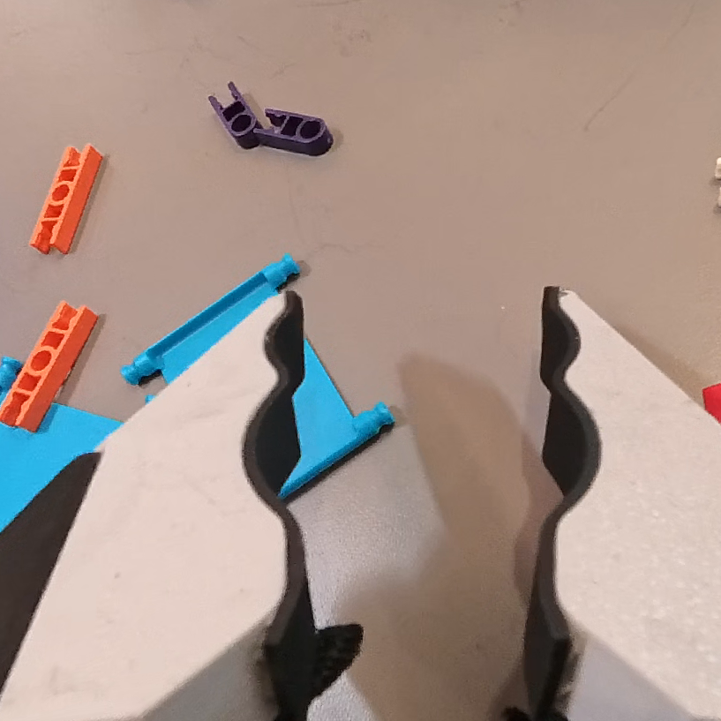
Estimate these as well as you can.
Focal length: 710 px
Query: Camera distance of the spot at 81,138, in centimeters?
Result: 25.4 centimeters
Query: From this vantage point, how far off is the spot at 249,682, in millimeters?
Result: 70 millimeters
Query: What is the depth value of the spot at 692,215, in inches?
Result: 6.4 inches
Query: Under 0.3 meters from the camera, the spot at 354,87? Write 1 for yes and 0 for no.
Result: 1
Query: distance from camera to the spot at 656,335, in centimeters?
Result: 15.5 centimeters
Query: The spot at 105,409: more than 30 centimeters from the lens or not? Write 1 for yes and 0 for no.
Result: 0
